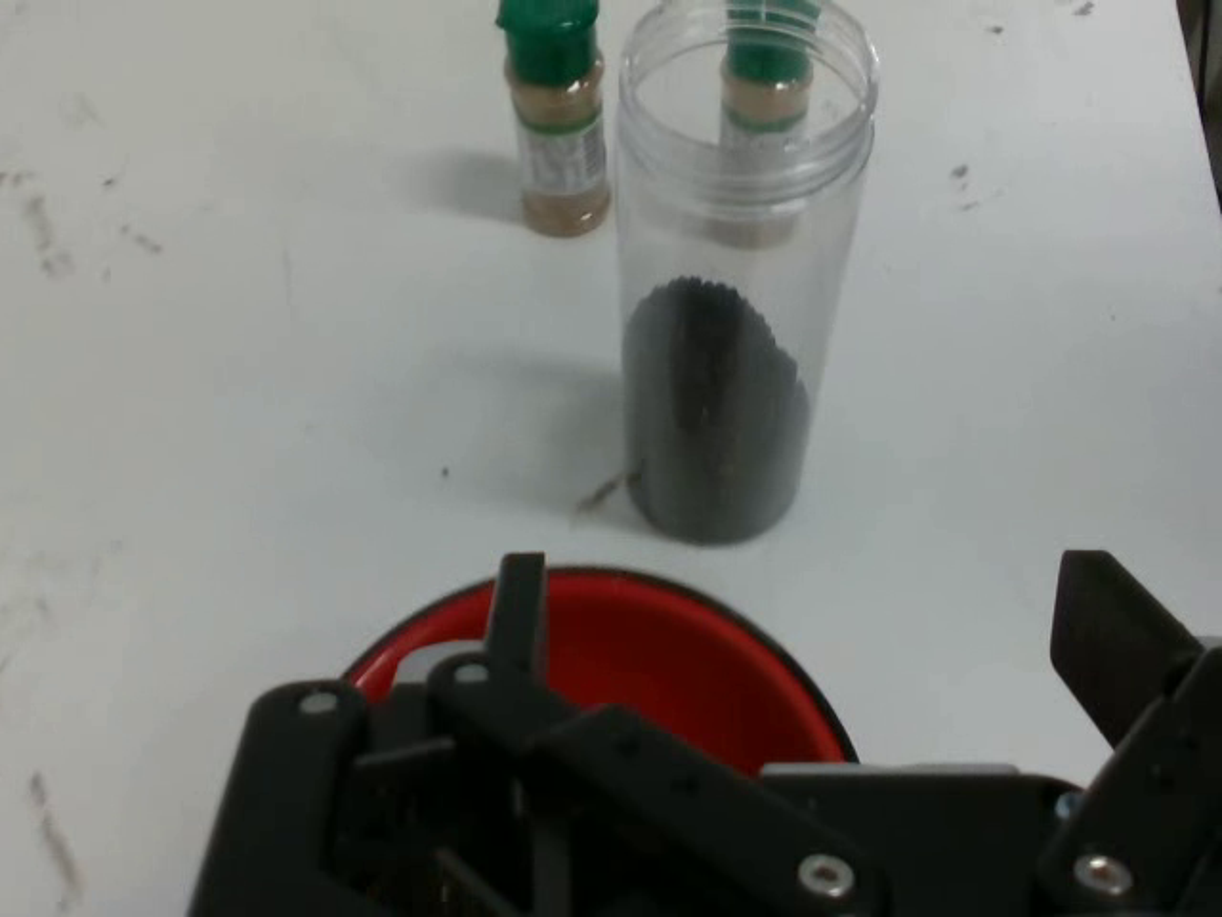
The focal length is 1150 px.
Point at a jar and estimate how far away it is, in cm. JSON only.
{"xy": [745, 138], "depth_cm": 27.7}
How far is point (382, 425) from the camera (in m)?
0.438
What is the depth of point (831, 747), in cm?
30.2
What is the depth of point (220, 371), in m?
0.455
